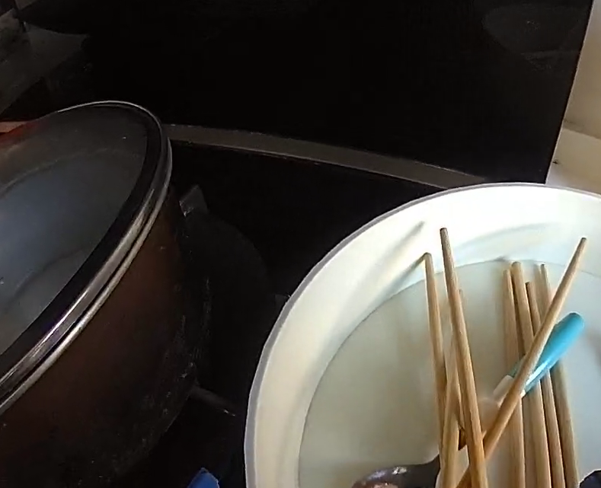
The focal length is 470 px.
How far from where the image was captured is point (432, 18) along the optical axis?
28.4 cm

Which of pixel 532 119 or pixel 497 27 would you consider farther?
pixel 532 119

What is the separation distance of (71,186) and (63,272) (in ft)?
0.177

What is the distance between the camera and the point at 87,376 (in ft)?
0.460

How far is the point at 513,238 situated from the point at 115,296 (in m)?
0.224

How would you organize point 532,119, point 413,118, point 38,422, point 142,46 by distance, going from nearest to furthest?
point 38,422 < point 532,119 < point 413,118 < point 142,46

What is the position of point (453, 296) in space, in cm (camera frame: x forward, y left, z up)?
(22.6, -7.7, -2.6)

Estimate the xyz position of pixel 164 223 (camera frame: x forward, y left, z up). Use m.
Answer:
(0.171, 0.051, 0.009)

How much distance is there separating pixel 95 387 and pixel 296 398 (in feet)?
0.342

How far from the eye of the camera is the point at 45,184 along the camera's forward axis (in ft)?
0.816

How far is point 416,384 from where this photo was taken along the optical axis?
229 millimetres

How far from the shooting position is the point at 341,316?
242mm

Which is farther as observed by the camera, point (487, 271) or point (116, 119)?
point (487, 271)

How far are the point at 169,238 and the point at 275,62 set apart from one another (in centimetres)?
24.7

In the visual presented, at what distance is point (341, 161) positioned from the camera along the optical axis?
15.76 inches

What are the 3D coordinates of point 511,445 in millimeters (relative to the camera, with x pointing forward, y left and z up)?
(193, -101, -96)

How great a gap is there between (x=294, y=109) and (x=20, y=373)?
1.085 feet

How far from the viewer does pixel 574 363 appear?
220 millimetres

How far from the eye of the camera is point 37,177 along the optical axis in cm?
24.7

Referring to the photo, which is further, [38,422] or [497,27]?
[497,27]

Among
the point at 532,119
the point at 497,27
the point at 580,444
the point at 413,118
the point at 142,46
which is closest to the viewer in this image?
the point at 580,444

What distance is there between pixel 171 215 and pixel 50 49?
0.555 meters

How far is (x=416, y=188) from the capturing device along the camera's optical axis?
36.3cm
